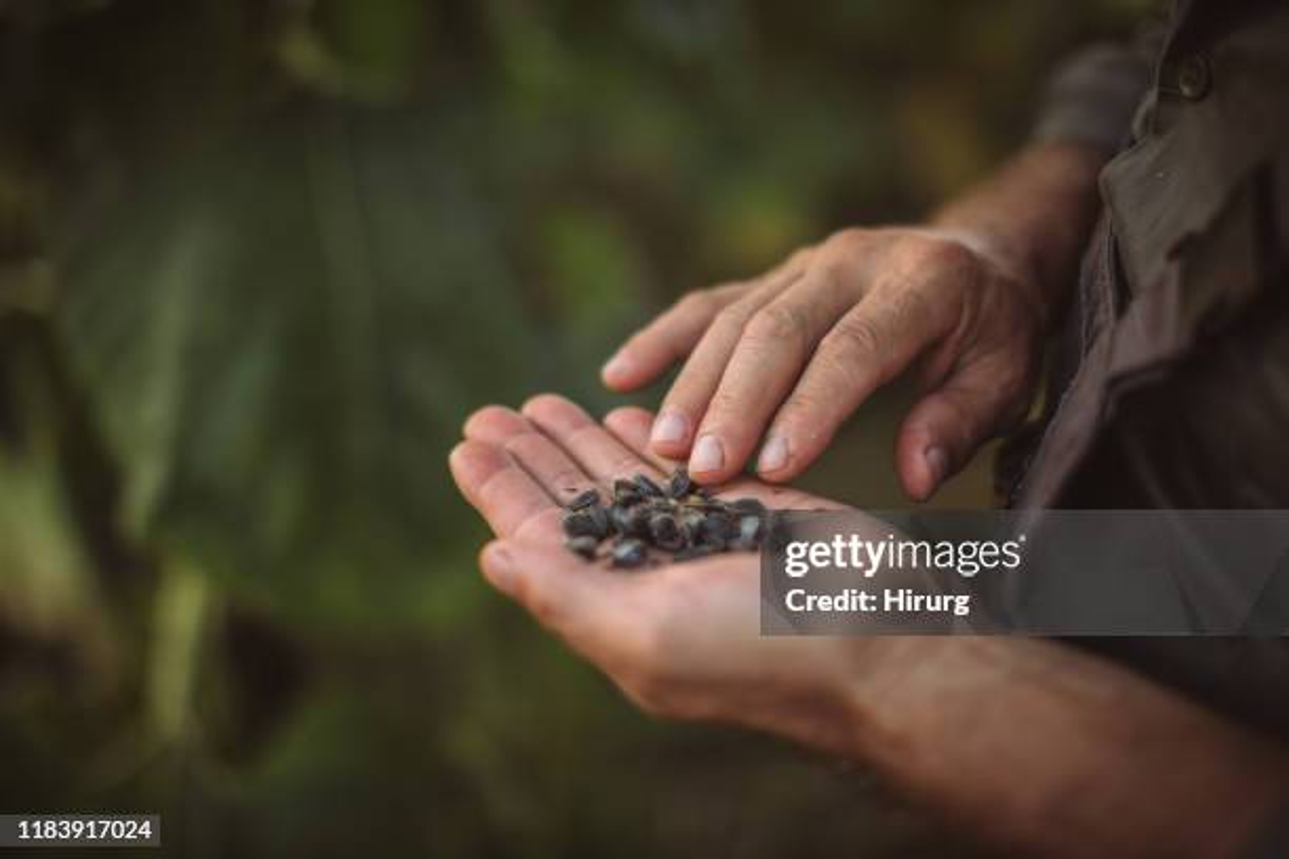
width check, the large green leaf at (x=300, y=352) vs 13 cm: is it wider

yes

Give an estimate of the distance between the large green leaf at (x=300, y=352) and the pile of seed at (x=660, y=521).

Approximately 27.3 cm.

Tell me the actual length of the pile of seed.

I'd put the pile of seed at 6.9 cm.

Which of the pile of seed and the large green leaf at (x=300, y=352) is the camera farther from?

The large green leaf lies farther out.

